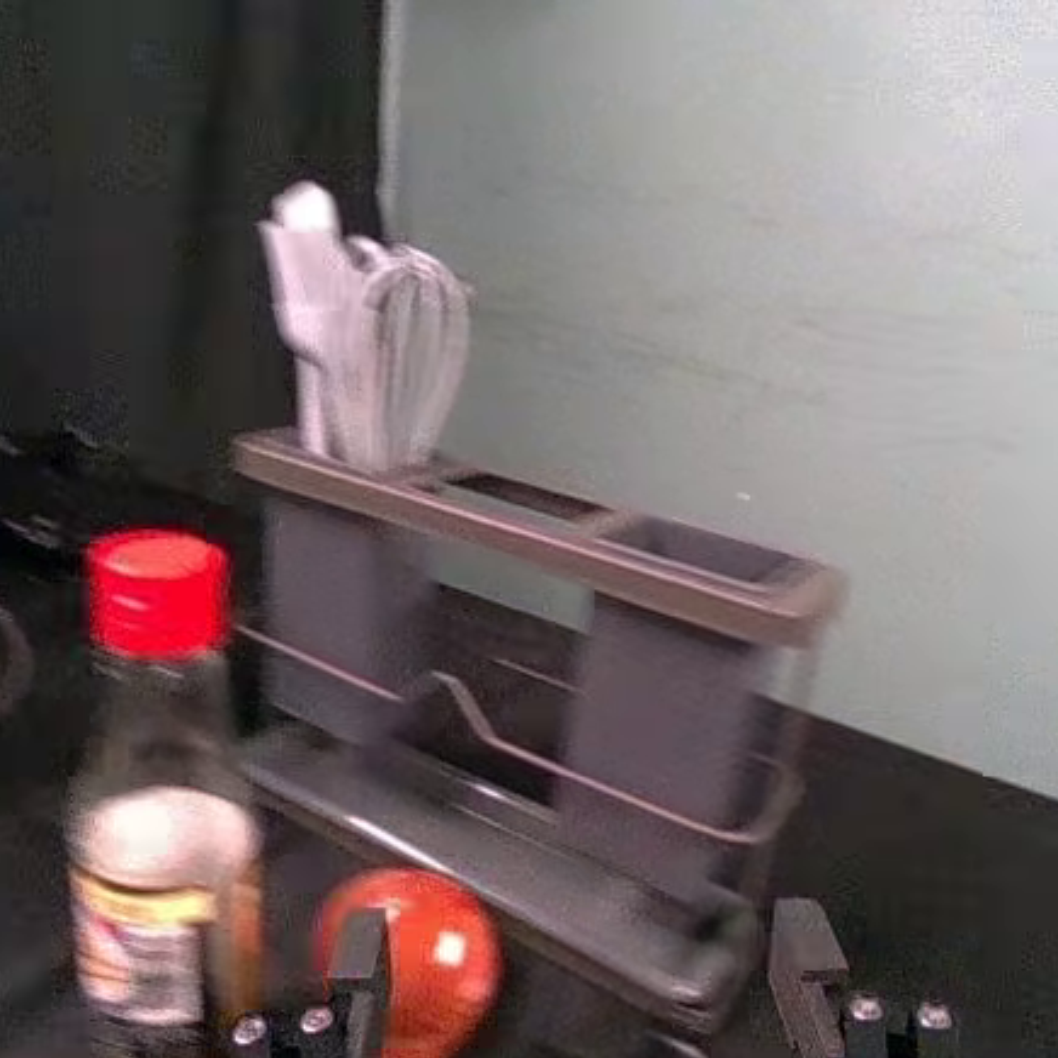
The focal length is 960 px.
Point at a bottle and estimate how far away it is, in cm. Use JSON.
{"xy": [163, 823], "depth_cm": 24.3}
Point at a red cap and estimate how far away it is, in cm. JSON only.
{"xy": [158, 581], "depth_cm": 22.5}
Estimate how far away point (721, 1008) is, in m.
0.342
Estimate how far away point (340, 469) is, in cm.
36.3
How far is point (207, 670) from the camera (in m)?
0.243
